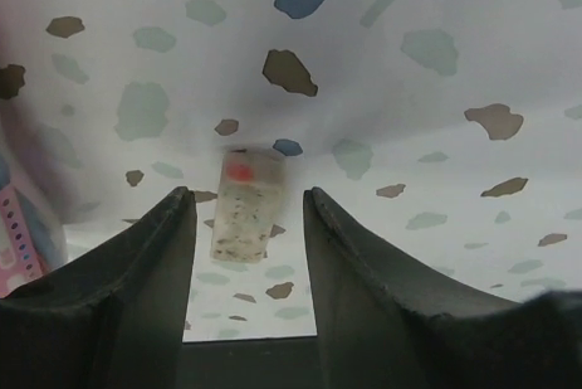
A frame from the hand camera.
the beige eraser at (245, 207) width (real) (m)	0.022
the beige eraser at (245, 207) distance from viewpoint (m)	0.164
